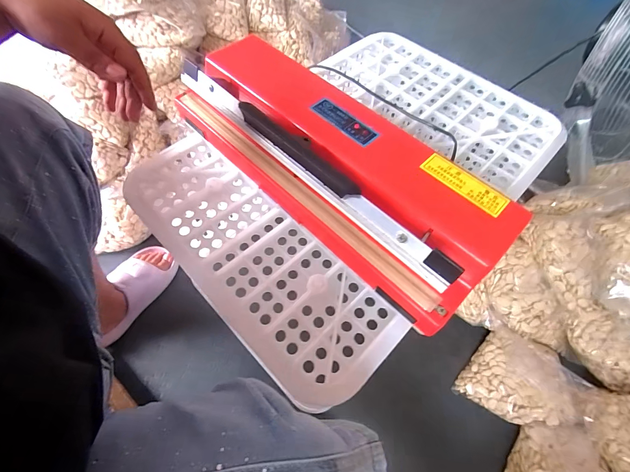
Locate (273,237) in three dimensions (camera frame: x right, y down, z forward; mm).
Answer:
(-53, 2, 396)

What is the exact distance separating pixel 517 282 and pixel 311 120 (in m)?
0.482

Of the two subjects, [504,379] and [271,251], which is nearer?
[271,251]

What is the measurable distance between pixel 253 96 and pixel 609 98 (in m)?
0.722

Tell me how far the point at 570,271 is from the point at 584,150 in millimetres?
358

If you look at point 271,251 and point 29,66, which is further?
point 29,66

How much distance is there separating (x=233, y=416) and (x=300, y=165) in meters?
0.226

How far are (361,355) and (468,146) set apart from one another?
0.368 m

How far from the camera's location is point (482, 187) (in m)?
0.312

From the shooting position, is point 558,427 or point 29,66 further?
point 29,66

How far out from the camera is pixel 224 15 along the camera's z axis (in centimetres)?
81.7

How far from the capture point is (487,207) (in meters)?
0.302

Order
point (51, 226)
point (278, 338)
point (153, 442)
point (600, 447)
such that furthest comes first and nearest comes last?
point (600, 447) → point (51, 226) → point (278, 338) → point (153, 442)

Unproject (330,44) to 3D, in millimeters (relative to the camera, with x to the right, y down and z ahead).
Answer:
(49, -617, 1000)

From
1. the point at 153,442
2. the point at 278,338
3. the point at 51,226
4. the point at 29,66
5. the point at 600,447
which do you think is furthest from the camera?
the point at 29,66

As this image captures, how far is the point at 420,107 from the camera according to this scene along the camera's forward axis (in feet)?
1.761

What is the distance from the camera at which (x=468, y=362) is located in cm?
62.2

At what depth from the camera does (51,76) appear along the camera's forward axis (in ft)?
2.045

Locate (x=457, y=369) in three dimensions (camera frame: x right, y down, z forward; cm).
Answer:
(28.3, 26.7, 61.8)

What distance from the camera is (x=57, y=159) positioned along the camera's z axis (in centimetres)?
37.0

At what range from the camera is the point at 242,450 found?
0.186 meters

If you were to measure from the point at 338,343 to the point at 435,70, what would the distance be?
53.9 centimetres

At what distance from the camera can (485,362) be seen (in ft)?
1.944
